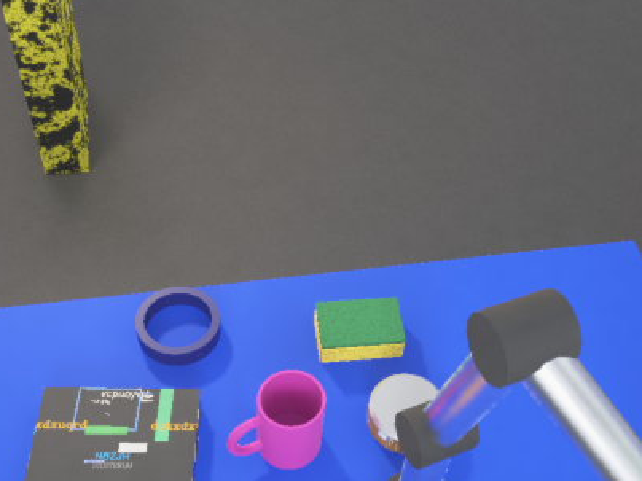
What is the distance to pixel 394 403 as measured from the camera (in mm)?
980

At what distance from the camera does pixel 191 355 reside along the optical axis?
40.58 inches

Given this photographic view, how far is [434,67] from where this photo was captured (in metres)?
2.901

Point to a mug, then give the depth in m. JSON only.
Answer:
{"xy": [289, 408], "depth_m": 0.994}

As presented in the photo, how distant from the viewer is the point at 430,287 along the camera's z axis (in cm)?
113.0

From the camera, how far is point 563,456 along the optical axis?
0.986m

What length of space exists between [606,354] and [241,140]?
5.609ft

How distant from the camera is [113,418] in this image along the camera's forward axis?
962 millimetres

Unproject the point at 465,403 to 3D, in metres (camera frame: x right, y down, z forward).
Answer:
(0.109, 0.123, 0.677)

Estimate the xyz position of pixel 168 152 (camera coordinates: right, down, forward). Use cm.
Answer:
(-42.3, -24.5, 258.7)

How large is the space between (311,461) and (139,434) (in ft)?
0.594

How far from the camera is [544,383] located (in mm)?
585

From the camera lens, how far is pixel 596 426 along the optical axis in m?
0.589
